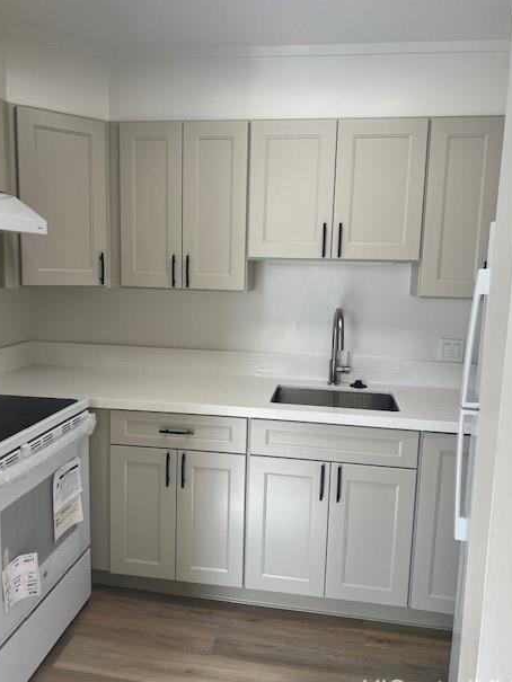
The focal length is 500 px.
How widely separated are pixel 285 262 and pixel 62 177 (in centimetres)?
113

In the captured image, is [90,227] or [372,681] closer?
[372,681]

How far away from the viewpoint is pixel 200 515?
7.09 ft

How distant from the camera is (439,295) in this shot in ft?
7.34

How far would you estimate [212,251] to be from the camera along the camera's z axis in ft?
7.73

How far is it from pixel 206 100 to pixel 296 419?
152cm

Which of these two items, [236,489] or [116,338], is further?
[116,338]

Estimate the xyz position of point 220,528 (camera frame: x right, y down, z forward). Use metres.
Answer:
(-0.15, 0.81, 2.16)

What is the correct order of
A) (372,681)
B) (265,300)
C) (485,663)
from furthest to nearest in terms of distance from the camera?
(265,300), (372,681), (485,663)

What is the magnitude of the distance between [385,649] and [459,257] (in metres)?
1.65

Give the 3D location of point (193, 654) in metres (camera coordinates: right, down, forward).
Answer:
(-0.24, 1.22, 1.95)

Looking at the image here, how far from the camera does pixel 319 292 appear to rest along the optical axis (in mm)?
2572

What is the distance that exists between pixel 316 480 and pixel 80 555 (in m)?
1.03

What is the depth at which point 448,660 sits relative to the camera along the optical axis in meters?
1.96

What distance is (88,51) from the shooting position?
7.67 ft

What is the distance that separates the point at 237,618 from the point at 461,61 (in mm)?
2593

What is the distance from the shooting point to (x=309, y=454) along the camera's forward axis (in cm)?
207

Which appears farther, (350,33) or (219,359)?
(219,359)

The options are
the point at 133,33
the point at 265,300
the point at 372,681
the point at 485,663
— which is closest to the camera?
the point at 485,663

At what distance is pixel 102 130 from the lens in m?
2.36

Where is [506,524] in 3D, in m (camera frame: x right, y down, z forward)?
(0.35, 0.26, 0.70)

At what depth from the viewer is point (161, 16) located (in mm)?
2022

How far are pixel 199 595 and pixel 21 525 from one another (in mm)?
969
